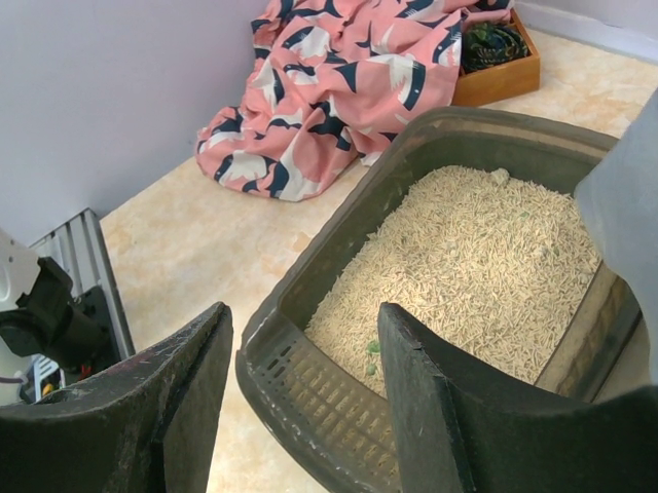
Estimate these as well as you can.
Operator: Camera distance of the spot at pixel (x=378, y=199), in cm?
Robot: Roughly 47.4 centimeters from the viewpoint.
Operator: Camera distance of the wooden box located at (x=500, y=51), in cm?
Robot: Roughly 55.3 centimeters from the viewpoint.
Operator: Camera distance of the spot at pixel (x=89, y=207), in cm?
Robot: Roughly 76.5 centimeters from the viewpoint.
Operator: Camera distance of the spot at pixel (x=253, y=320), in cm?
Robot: Roughly 39.7 centimeters from the viewpoint.
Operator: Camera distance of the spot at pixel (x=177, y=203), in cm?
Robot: Roughly 68.4 centimeters from the viewpoint.
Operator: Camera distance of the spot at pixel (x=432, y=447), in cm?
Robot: Roughly 8.7 centimeters from the viewpoint.
